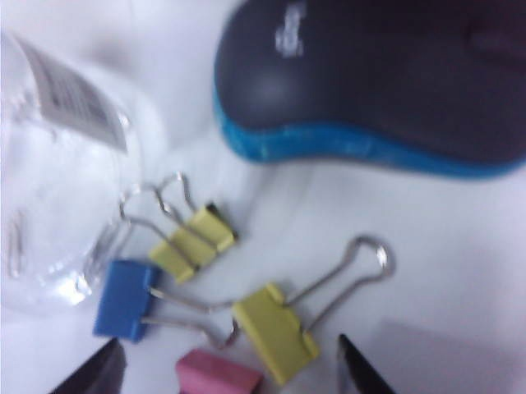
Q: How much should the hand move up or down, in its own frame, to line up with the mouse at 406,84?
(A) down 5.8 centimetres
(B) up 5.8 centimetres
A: B
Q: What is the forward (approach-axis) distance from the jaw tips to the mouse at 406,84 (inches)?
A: 1.0 inches.
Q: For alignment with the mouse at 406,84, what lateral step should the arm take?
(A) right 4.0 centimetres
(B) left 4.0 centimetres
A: A
